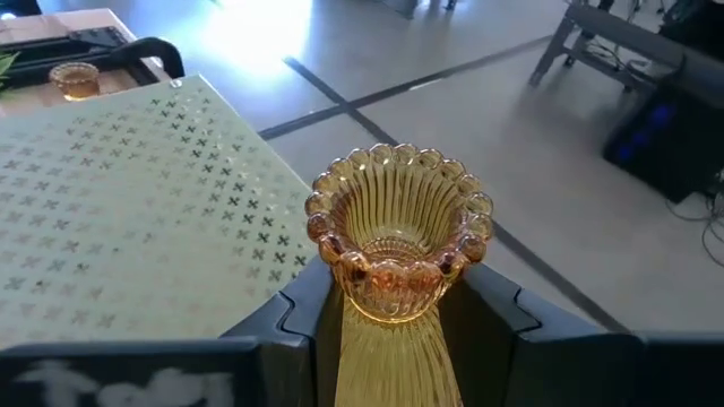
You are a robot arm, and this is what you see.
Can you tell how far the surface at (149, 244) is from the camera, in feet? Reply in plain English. Its depth is about 0.6 feet.
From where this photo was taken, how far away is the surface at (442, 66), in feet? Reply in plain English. Approximately 8.2 feet.
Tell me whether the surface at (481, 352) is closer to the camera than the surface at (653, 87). yes
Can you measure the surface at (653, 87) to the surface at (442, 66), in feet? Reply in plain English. Just about 3.9 feet.
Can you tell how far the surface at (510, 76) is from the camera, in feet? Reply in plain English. 8.5 feet or so.
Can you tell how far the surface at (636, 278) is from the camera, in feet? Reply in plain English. Somewhere near 5.2 feet.
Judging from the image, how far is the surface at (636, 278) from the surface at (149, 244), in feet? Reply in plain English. The distance is about 6.3 feet.
